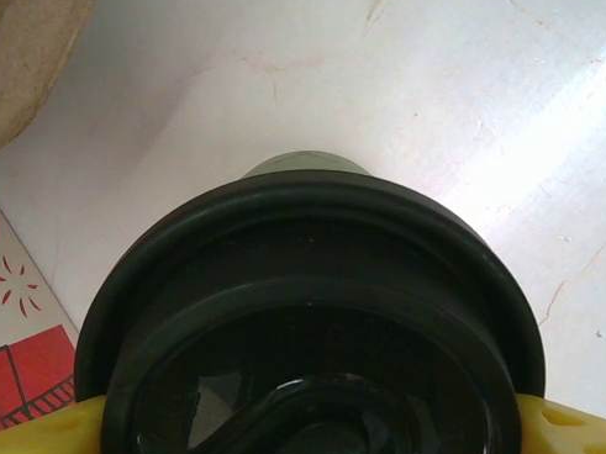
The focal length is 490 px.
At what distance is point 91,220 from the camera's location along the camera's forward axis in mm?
195

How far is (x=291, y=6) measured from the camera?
169mm

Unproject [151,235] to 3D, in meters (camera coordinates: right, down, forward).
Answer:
(-0.026, 0.001, 0.082)

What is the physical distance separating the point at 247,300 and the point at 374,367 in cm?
2.3

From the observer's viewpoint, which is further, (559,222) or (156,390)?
(559,222)

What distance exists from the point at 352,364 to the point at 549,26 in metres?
0.153

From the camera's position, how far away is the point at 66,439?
74 mm

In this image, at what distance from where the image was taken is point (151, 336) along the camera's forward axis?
0.072m

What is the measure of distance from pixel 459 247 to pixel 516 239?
12.8 cm

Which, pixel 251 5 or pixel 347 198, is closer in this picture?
pixel 347 198

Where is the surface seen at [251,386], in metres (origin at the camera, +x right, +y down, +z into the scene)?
(-0.008, 0.025, 0.076)

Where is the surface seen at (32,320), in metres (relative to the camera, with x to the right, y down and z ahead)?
(-0.104, 0.036, 0.184)

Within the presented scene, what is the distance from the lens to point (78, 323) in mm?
210

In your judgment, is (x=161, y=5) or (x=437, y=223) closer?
(x=437, y=223)

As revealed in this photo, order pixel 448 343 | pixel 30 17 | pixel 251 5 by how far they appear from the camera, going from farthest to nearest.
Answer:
pixel 251 5
pixel 30 17
pixel 448 343

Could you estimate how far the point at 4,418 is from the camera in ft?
0.509

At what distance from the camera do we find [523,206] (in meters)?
0.191

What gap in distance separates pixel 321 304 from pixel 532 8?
15.2 centimetres

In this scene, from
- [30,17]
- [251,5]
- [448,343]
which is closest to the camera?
[448,343]

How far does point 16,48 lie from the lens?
0.420ft

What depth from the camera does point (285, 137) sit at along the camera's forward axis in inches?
7.21

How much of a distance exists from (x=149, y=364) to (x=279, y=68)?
12.9 centimetres

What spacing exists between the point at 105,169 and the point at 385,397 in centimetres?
15.2
